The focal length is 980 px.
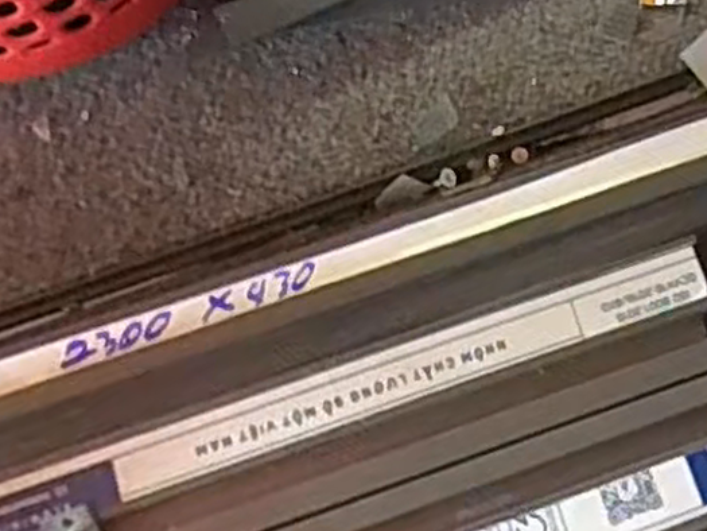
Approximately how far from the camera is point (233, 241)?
40.2 cm

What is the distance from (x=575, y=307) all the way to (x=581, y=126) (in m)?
0.083

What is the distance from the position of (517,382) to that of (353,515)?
73 millimetres

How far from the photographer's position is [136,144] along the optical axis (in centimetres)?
41.4

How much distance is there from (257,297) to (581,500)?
13.6 centimetres

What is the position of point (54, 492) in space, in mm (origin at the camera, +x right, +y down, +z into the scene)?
(-101, 77, 366)

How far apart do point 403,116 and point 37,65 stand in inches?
5.67

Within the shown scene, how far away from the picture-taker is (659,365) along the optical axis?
13.98 inches

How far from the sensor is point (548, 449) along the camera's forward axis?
1.164ft

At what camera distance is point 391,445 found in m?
0.358

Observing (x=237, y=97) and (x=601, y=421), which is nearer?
(x=601, y=421)

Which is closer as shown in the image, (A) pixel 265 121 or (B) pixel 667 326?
(B) pixel 667 326

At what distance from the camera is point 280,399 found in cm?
36.4

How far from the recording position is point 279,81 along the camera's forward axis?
0.414m

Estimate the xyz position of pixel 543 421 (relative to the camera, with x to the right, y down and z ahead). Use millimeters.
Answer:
(69, 56, 357)

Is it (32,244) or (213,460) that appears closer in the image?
(213,460)

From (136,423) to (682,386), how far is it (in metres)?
0.195

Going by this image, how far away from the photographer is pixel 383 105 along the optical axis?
405mm

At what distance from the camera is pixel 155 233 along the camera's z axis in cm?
40.3

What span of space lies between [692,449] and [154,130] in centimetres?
24.5

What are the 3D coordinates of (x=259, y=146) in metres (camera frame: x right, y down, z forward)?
(-0.038, -0.049, 0.407)
